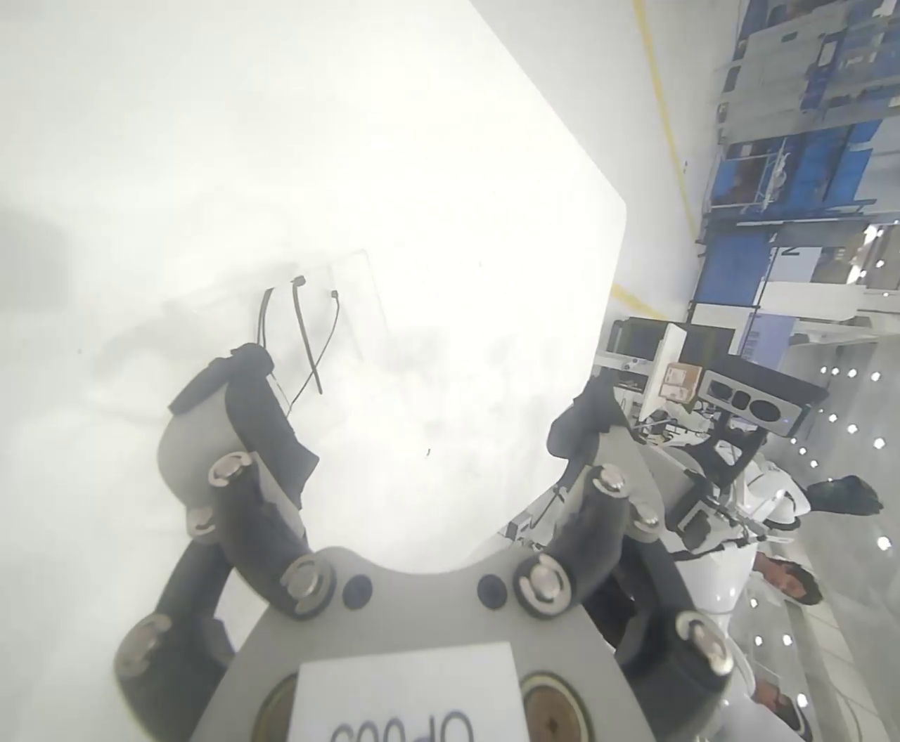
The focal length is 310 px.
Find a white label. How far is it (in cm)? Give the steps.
Position in the image: (458, 694)
Edge pixels: (296, 692), (519, 692)
Apparent size = 519 − 296 = 223 px
Physical size ≈ 3.3 cm
Distance = focal length × physical size / apparent size = 310 × 3.3 / 223 = 4.6 cm
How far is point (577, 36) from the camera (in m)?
1.48
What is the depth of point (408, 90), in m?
0.23
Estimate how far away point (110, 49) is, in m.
0.13
